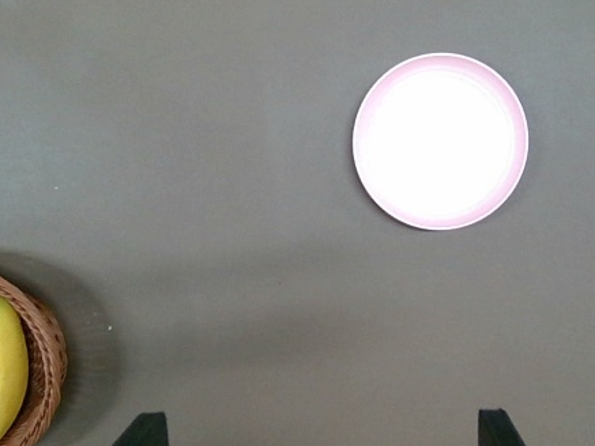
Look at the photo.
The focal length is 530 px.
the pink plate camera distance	60.1 cm
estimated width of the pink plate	19.5 cm
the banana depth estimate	59.1 cm
